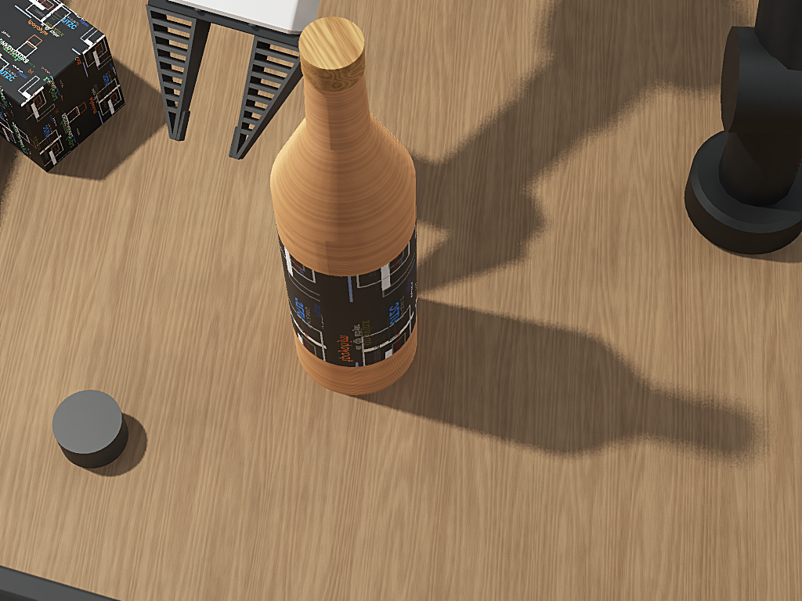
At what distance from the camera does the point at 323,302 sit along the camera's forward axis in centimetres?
85.7

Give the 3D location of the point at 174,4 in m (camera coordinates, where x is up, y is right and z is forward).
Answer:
(0.165, -0.127, 0.871)

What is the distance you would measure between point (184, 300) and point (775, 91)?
1.263ft

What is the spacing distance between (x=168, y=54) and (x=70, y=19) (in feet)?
0.458

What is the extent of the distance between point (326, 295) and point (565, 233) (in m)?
0.223

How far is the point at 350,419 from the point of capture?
95.1 cm

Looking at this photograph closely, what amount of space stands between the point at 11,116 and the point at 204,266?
0.157 meters

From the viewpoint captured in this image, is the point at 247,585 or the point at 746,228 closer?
the point at 247,585

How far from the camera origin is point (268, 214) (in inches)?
40.21

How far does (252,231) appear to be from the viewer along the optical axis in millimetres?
1015

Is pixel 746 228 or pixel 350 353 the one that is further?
pixel 746 228

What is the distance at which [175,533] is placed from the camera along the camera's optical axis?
91.8 cm

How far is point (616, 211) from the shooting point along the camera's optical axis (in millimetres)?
1019

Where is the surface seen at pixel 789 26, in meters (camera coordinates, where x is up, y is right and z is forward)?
(0.151, 0.213, 0.858)

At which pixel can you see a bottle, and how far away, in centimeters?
[346,223], 78.8 centimeters

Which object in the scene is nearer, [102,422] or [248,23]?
[248,23]

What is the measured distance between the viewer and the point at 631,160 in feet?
3.404

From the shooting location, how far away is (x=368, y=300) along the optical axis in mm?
853
